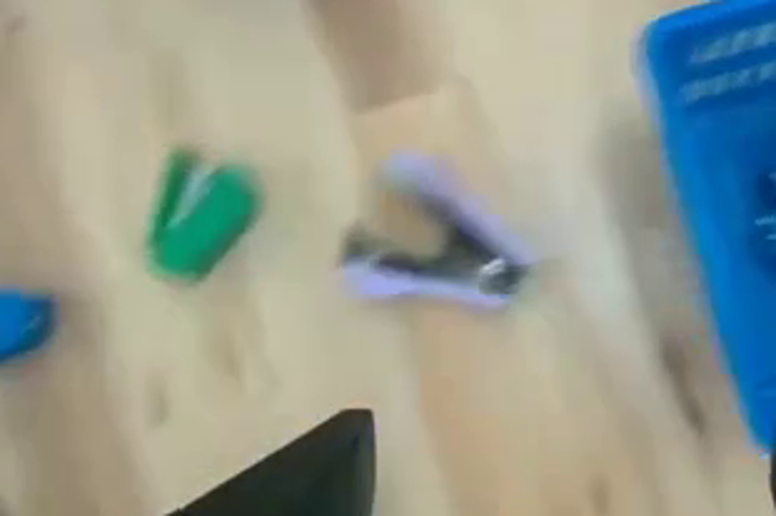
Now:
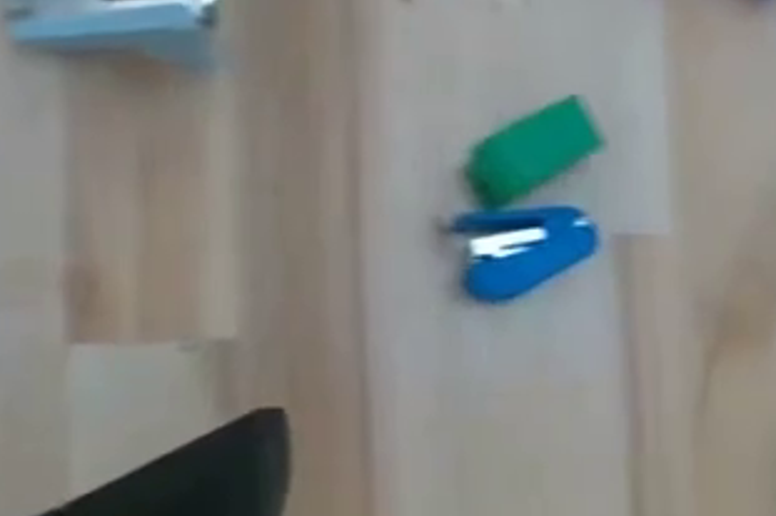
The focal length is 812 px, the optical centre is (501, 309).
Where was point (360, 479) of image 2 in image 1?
out of view
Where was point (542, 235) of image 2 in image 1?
out of view
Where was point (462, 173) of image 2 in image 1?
out of view
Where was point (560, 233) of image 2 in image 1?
out of view
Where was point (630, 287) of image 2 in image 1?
out of view
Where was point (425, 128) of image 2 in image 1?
out of view
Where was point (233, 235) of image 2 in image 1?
out of view
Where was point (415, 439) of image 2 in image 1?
out of view
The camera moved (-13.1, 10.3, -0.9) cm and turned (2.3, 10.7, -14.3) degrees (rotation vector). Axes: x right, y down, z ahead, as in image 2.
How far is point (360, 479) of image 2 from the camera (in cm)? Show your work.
Match in image 1: out of view, so can't triangulate
Depth by eye ~ 22.7 cm
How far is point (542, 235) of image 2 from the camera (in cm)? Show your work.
Match in image 1: out of view, so can't triangulate
Depth by eye ~ 22.6 cm
